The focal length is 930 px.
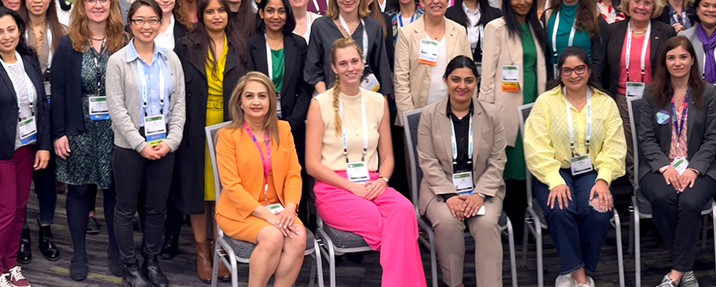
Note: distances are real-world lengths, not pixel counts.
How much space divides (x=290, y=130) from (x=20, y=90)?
3.83 feet

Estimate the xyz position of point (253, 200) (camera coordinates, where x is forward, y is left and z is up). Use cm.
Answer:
(378, 42, -23)

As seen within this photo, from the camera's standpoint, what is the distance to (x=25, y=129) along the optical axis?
4068mm

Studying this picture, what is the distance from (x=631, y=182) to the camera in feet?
14.2

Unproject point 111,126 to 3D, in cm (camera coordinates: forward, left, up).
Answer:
(414, 108, 7)

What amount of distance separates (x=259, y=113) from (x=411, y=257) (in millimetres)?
849

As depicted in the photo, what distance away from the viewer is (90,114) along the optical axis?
4.13 metres

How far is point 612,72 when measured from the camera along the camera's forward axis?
4.52m

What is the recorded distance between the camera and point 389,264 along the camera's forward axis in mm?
3652

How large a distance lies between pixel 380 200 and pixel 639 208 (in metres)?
1.23

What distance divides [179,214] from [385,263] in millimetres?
1342

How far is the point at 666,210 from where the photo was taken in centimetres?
405

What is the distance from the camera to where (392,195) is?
3.88 m

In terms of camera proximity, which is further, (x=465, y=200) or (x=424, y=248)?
(x=424, y=248)

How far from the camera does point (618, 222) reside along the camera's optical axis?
158 inches

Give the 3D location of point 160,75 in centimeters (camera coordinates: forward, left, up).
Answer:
(405, 85, 30)

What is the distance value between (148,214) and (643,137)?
226cm

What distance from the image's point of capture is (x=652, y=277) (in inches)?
169

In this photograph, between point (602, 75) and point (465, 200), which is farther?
point (602, 75)

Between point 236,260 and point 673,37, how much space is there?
2198 millimetres
